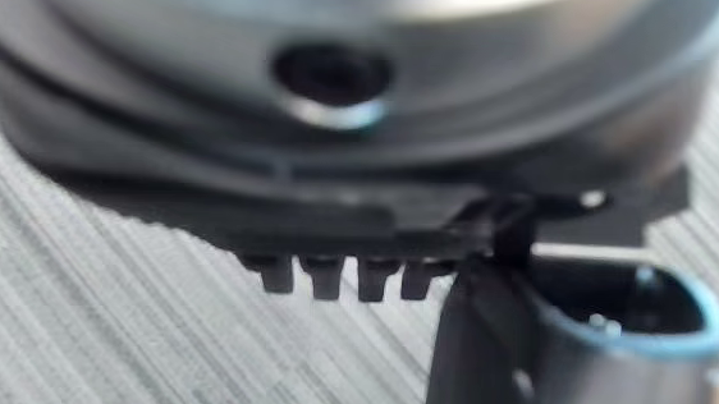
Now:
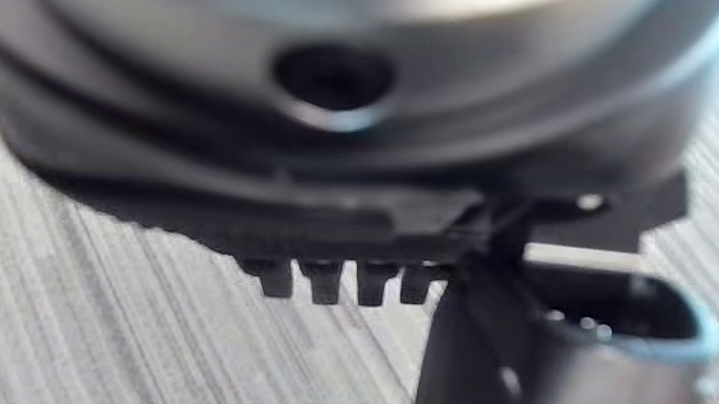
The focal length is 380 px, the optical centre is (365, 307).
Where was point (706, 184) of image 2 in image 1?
hidden
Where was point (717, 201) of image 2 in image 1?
hidden
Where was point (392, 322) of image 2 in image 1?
hidden
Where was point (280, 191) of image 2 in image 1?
on the gripper
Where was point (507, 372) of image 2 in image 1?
on the gripper
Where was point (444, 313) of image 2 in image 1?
on the gripper
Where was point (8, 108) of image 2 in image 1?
on the gripper
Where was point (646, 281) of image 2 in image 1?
on the gripper
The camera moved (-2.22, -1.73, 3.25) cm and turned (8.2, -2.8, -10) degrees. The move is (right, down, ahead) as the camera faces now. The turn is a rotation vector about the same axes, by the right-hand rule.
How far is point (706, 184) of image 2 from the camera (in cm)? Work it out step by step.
Match in image 1: hidden, so can't triangulate
Depth by eye ≈ 82.8 cm
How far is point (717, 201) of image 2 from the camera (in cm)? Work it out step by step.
Match in image 1: hidden, so can't triangulate
Depth by eye ≈ 81.8 cm
